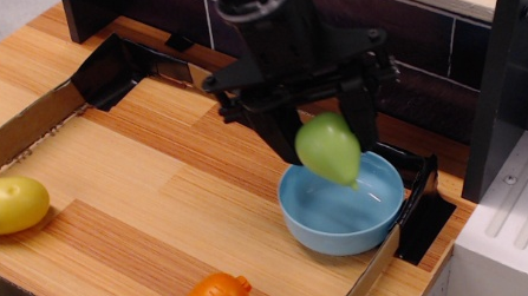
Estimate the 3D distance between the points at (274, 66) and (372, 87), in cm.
5.4
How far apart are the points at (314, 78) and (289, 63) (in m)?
0.029
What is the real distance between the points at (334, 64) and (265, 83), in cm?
3.8
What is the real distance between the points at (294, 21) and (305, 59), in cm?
2.1
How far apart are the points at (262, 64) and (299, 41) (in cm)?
2.4
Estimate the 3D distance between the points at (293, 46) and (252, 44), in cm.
2.0
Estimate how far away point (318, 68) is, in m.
0.365
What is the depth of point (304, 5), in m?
0.369
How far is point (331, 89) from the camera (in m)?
0.383
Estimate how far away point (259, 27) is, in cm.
34.6
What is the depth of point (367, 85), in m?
0.380
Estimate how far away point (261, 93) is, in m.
0.396
